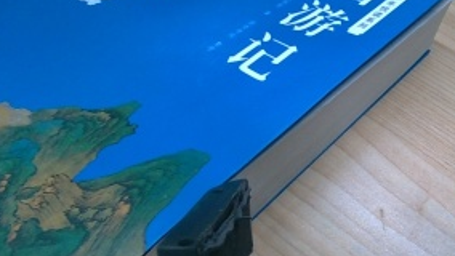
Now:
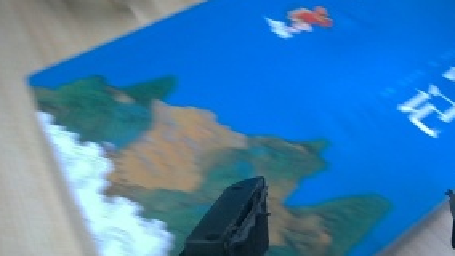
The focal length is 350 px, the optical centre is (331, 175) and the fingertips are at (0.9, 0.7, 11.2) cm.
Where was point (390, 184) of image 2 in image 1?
[209, 137]
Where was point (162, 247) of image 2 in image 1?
out of view
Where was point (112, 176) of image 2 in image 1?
out of view
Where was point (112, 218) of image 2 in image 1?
out of view
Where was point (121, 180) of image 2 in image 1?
out of view
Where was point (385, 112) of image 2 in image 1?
[209, 65]
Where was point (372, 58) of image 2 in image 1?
[198, 15]
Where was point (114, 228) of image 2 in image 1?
out of view
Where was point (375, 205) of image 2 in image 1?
[190, 161]
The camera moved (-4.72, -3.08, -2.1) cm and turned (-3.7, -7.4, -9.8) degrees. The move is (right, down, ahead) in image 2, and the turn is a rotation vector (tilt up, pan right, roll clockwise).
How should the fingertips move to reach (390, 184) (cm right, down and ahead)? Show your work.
Match in image 1: (209, 137)
Lens distortion: small
With the camera's turn undone = (209, 137) rotated by (3.7, 7.4, 9.8) degrees = (266, 100)
Disparity in x = 266 - 390 = -124 px
Pixels from centre = 266 - 331 = -65 px
Depth = (focal length * move right - pixels from centre * move ahead) / disparity = (350 * (-4.72) - (-65) * (-2.1)) / (-124) = (-1652 - 136.5) / (-124) = -1788.5 / (-124) = 14.4 cm
Right of the camera = (x - centre x) * depth / focal length = (390 - 331) * 14.4 / 350 = 2.4 cm
Down from the camera = (y - centre y) * depth / focal length = (184 - 175) * 14.4 / 350 = 0.4 cm
From the fingertips = (right, down, depth) - fingertips = (2.4, 0.4, 14.4) - (0.9, 0.7, 11.2) = (1.5, -0.3, 3.2) cm
Between the fingers? no
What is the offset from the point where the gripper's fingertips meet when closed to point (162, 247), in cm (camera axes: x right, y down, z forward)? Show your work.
Match in image 1: out of view, so can't triangulate
Depth ~ 13.0 cm
Right of the camera = (x - centre x) * depth / focal length = (162 - 331) * 13.0 / 350 = -6.3 cm
Down from the camera = (y - centre y) * depth / focal length = (247 - 175) * 13.0 / 350 = 2.7 cm
From the fingertips = (right, down, depth) - fingertips = (-6.3, 2.7, 13.0) - (0.9, 0.7, 11.2) = (-7.2, 2.0, 1.8) cm
Between the fingers? no
